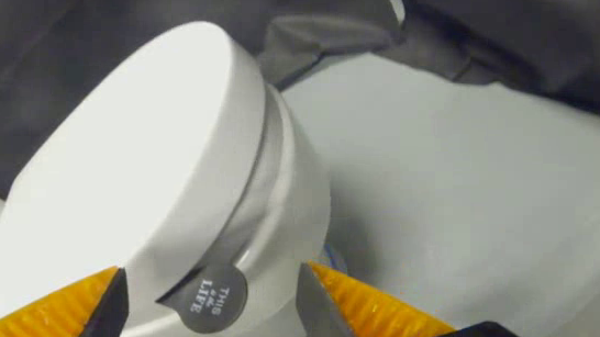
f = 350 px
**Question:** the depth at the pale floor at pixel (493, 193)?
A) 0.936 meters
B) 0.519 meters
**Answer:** B

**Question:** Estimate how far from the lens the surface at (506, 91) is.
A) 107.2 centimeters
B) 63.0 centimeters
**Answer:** B

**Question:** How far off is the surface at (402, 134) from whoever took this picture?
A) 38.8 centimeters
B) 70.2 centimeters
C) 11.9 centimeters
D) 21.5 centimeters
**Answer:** B

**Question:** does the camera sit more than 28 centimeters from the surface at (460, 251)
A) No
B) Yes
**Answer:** B

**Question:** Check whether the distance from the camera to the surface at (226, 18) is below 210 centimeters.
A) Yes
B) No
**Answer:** A

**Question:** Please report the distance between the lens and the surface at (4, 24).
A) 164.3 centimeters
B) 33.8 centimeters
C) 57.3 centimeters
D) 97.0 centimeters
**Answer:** C

